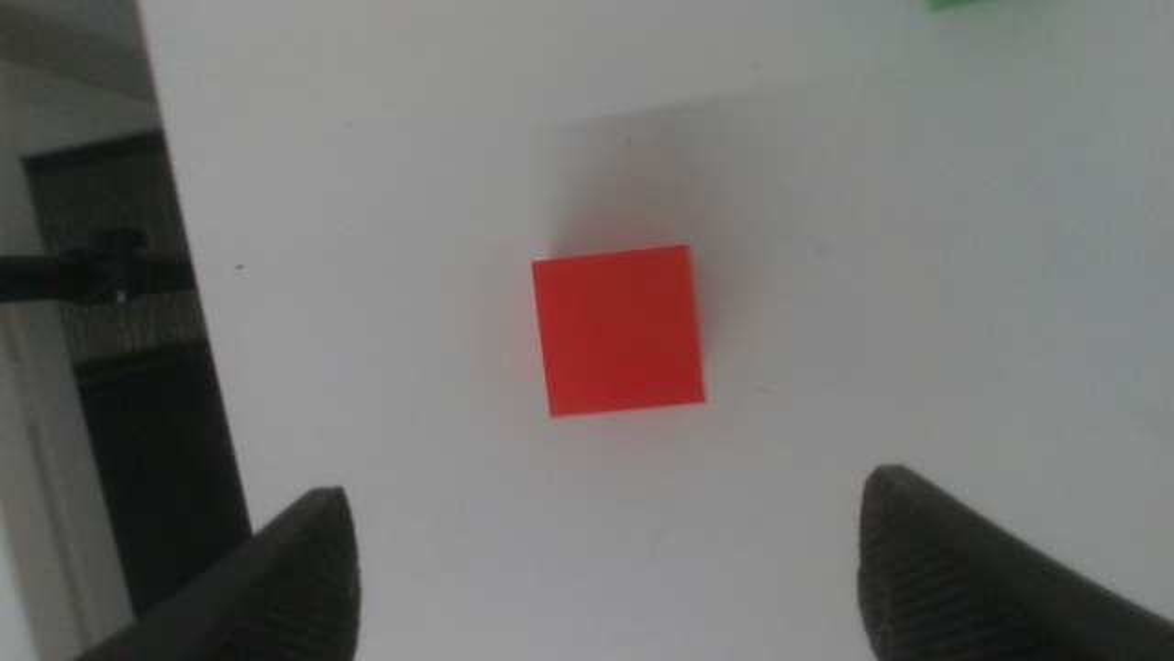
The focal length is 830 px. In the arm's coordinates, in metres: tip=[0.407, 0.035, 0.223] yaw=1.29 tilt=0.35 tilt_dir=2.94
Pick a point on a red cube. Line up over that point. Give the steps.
Red cube: at (620, 331)
Spot straight below the gripper: (617, 407)
Offset right in the picture ≈ 0.002 m
Offset up in the picture ≈ 0.030 m
Picture right, in the arm's axes = (cos(yaw), sin(yaw)) = (cos(1.29), sin(1.29)) = (0.277, 0.961)
Picture up, in the arm's axes = (-sin(yaw), cos(yaw)) = (-0.961, 0.277)
Move = offset right × picture right + offset up × picture up = 0.002 × (0.277, 0.961) + 0.030 × (-0.961, 0.277) = (-0.028, 0.010) m
Target = tip + move = (0.407, 0.035) + (-0.028, 0.010) = (0.379, 0.045) m
Distance to move = √((-0.028)² + 0.010²) = 0.030 m
Lined up before the move (within 0.02 m)? 0.030 ≥ 0.02, so no
